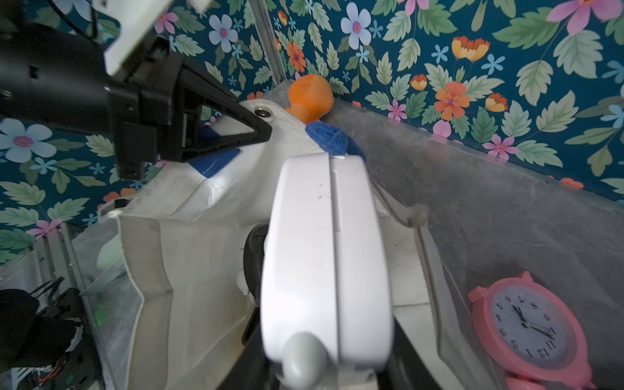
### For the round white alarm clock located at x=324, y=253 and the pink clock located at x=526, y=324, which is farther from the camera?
The pink clock

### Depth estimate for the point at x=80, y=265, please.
About 47.9 centimeters

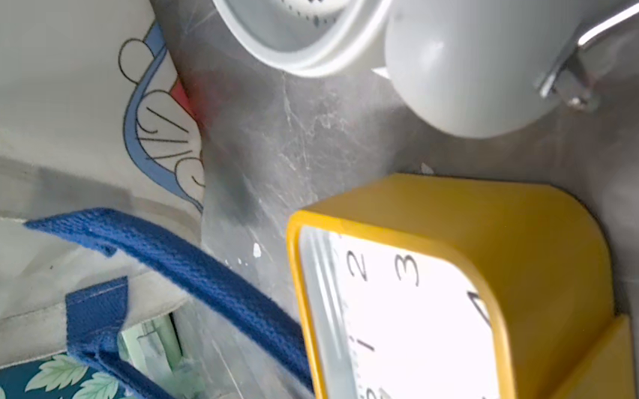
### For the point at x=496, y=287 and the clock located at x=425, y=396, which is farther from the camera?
The clock located at x=425, y=396

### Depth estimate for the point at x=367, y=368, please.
About 16.3 centimeters

